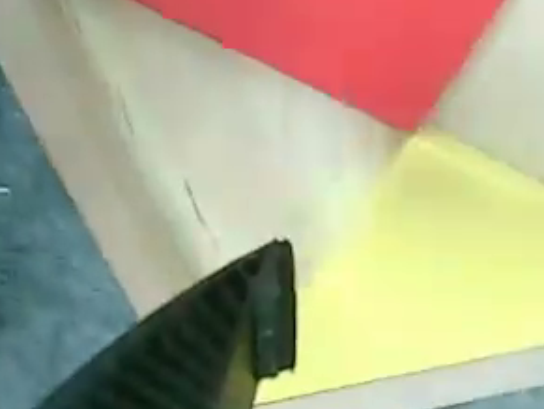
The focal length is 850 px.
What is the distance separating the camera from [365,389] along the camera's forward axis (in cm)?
18.4

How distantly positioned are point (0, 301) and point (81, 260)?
2.1 cm

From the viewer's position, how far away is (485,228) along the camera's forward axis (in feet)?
0.537

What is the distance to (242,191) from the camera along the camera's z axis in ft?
0.542

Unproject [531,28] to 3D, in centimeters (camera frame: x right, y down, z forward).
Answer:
(4.5, -3.1, 14.4)

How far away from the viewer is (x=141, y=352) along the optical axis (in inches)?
4.18

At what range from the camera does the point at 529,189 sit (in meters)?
0.160

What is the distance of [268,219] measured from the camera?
0.168m

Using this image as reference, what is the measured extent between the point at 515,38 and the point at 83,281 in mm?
99

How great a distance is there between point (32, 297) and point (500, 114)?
10.3 cm

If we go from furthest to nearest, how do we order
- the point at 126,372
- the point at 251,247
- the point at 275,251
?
1. the point at 251,247
2. the point at 275,251
3. the point at 126,372

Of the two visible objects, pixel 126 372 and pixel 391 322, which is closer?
pixel 126 372

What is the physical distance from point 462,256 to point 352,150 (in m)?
0.032

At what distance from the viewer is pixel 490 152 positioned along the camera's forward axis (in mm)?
157

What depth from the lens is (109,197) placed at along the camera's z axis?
16.3cm

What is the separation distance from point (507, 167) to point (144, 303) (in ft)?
0.252

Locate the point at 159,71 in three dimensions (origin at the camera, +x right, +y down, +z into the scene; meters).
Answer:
(-0.020, -0.024, 0.153)

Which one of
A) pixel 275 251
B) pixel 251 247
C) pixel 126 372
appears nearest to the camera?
pixel 126 372

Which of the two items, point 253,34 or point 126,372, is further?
point 253,34

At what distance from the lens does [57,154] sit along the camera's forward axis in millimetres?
158

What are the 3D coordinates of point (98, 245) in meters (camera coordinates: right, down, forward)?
(-0.035, 0.008, 0.174)

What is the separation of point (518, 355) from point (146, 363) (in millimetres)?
100
